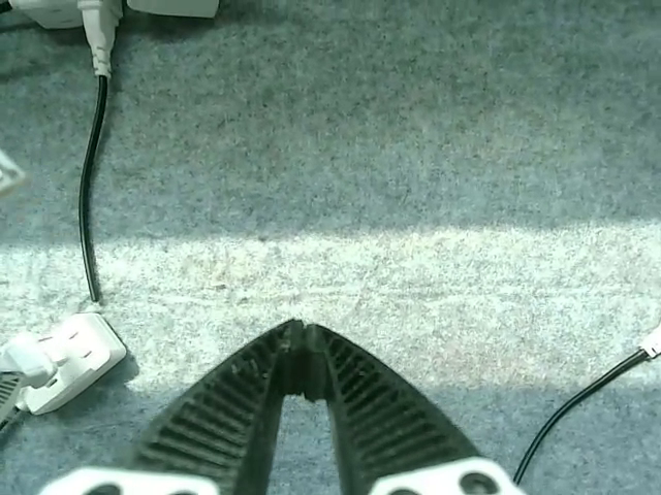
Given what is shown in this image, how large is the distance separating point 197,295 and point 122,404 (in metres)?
0.068

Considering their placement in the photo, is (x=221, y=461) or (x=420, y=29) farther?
(x=420, y=29)

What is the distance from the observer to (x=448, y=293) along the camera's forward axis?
0.260m

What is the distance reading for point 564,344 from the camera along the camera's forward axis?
25.7 cm

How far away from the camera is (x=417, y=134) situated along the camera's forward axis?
0.273 meters

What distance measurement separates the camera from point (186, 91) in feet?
0.900

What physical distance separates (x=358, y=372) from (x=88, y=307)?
0.205m

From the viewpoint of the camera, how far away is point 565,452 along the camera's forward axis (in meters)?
0.249

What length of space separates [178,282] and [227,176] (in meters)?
0.065

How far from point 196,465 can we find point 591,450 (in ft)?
0.798

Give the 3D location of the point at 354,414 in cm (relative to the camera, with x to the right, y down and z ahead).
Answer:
(0.2, 3.3, 9.4)

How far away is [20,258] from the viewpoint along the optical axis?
0.845 ft

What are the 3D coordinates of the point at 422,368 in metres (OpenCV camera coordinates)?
(0.044, 0.066, 0.253)

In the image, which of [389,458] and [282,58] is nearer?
[389,458]

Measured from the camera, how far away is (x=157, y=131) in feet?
0.886

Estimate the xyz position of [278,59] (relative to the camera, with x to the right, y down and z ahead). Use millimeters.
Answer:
(-38, -113, 278)

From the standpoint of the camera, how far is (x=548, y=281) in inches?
10.31

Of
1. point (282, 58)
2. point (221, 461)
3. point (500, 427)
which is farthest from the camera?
point (282, 58)

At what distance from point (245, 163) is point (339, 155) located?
0.178ft

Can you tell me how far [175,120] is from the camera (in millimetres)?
271

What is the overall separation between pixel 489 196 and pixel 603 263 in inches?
2.91

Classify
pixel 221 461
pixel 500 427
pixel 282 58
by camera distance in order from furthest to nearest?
pixel 282 58, pixel 500 427, pixel 221 461
